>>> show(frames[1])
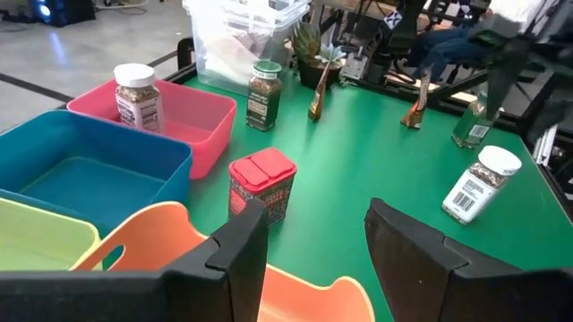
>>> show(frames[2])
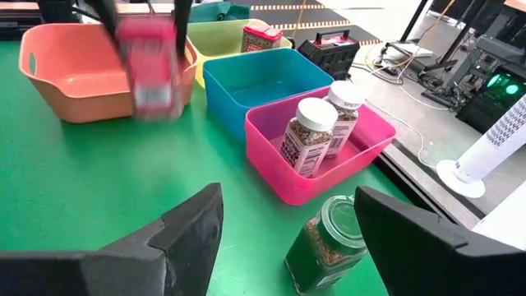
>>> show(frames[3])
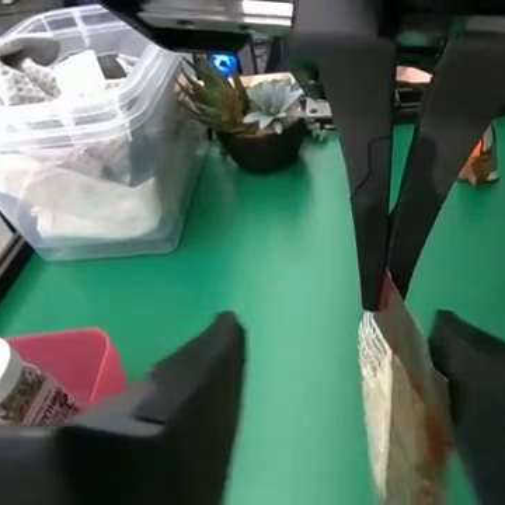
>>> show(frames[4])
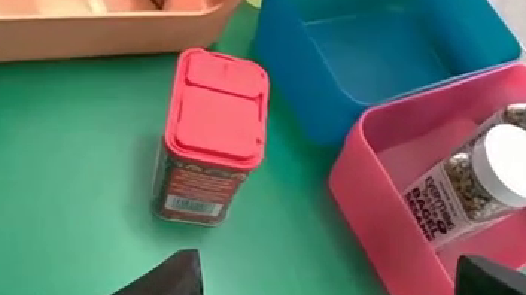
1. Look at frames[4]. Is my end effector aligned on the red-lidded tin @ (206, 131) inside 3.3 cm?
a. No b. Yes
a.
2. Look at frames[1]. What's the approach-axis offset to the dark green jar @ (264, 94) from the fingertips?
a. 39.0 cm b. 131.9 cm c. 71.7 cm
a.
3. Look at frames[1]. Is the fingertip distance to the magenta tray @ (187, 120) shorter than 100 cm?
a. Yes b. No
a.
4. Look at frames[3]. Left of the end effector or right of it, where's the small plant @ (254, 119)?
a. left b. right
a.
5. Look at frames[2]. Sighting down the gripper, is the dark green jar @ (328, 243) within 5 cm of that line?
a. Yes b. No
b.
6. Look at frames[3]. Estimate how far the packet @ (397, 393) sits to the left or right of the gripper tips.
1.5 cm right
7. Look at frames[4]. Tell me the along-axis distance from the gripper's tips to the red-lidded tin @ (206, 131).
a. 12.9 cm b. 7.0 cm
a.
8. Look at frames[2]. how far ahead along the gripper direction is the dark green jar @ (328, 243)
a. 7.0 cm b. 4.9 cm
a.
